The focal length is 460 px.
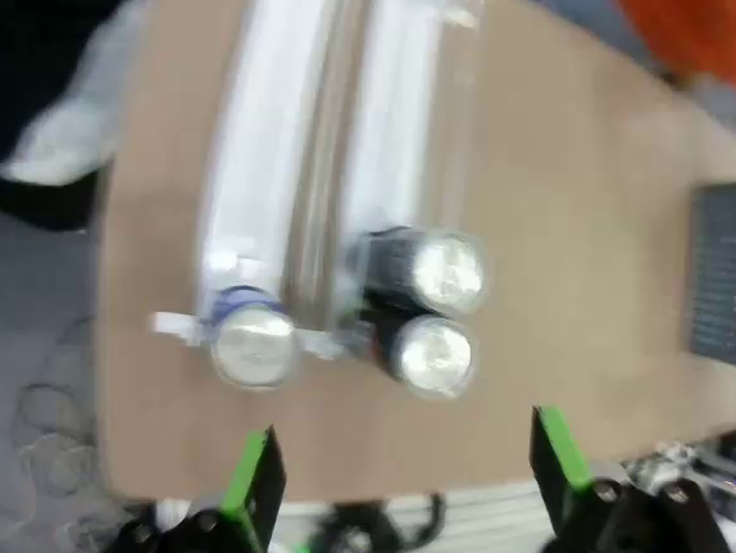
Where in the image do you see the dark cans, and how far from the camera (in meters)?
[432, 352], 0.296 meters

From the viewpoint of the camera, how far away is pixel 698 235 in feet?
2.06

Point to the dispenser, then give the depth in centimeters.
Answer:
(295,122), 39.4 centimeters

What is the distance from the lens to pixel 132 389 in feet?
1.19

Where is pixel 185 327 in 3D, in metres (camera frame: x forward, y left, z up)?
(0.374, 0.156, -0.042)

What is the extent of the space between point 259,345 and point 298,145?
20.7cm

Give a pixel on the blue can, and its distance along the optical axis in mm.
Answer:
(251, 341), 258 mm

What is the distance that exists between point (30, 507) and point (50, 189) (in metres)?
1.06

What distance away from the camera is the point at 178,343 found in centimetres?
37.5

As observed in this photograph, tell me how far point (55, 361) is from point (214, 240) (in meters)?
1.08

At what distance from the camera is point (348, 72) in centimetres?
41.1

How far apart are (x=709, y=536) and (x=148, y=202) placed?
405 mm

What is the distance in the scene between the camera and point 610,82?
54.6cm

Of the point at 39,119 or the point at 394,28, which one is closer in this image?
the point at 394,28

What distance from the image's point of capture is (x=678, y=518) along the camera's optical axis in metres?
0.07

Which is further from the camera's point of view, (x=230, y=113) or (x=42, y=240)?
(x=42, y=240)

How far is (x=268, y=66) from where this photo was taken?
14.99 inches

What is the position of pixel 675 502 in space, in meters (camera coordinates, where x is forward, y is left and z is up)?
(0.078, -0.068, -0.050)

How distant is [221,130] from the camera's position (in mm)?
374

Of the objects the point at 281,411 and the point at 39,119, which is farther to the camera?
the point at 39,119
